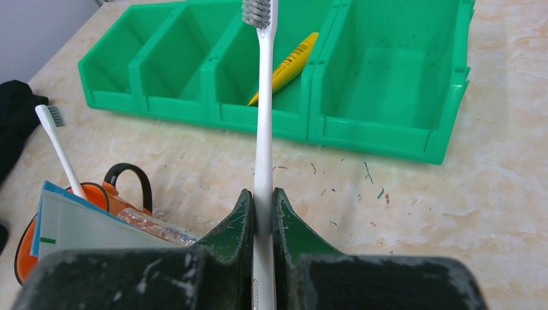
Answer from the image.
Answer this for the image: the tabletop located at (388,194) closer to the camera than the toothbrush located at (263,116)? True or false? False
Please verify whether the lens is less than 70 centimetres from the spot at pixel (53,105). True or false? True
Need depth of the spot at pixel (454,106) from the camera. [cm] Around 21 centimetres
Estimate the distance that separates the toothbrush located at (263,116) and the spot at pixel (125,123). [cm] Around 37 centimetres
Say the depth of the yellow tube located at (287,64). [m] Around 0.34 metres
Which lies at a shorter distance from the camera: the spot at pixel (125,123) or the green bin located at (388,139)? The green bin located at (388,139)
